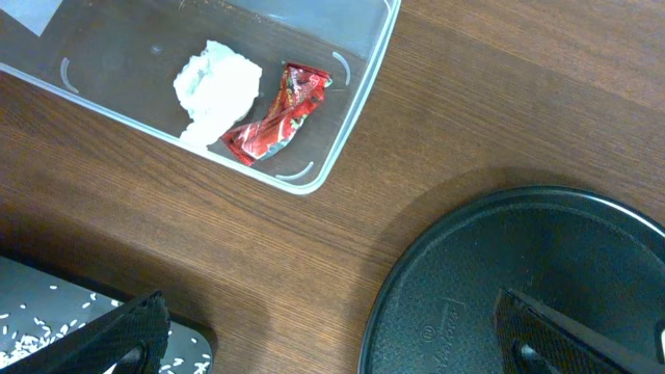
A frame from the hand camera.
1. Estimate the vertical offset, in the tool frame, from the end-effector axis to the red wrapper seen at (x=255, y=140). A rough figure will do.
21 millimeters down.
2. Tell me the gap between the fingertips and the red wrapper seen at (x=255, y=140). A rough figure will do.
226 millimeters.
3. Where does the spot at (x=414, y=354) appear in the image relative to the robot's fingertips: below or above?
Below.
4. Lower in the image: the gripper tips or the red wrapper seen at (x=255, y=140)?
The gripper tips.
